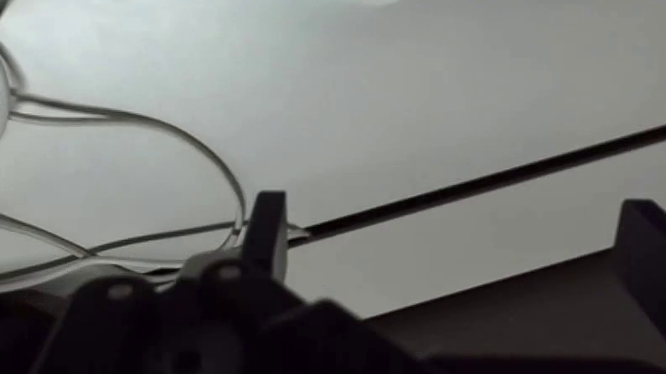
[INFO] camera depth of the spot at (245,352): 107 millimeters.
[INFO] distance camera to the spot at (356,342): 91 millimeters.
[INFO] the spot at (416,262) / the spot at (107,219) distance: 357 millimeters.
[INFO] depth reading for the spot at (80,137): 580 millimeters.
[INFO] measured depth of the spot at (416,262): 751 millimeters.
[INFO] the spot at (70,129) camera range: 574 millimeters.
